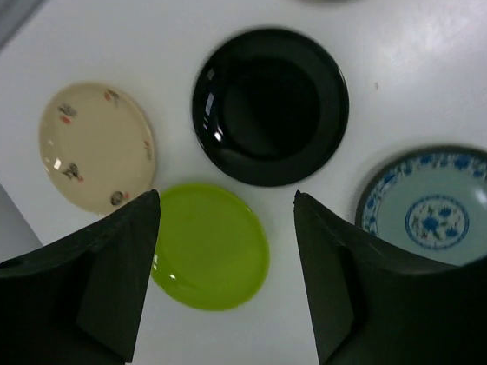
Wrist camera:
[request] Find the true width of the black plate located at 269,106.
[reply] about 14.5 centimetres
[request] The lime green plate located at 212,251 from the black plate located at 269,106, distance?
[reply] about 17.3 centimetres
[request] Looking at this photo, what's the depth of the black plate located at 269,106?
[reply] about 32.7 centimetres
